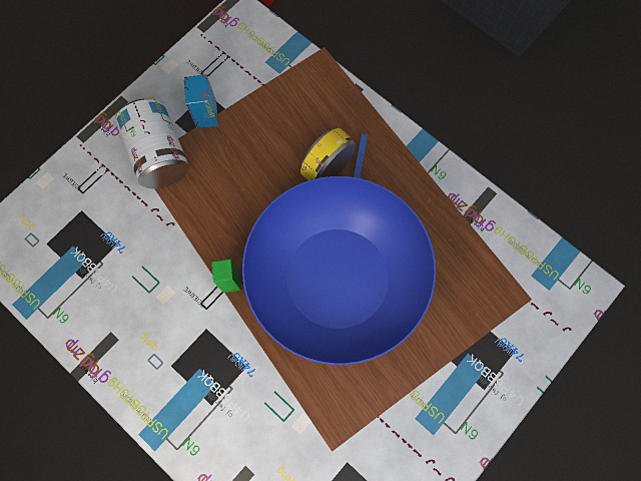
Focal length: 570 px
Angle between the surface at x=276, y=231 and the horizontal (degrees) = 47
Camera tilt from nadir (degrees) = 16
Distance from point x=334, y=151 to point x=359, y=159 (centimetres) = 8.7
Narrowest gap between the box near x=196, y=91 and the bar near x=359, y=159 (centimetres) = 21.7
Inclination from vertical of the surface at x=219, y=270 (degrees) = 90
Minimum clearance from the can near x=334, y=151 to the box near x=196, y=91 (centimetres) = 15.4
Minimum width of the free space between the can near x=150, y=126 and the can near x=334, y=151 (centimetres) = 16.0
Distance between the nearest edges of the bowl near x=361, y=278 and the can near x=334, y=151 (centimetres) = 1.0
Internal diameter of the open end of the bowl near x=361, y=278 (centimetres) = 24.2
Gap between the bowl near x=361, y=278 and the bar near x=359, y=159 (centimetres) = 3.2
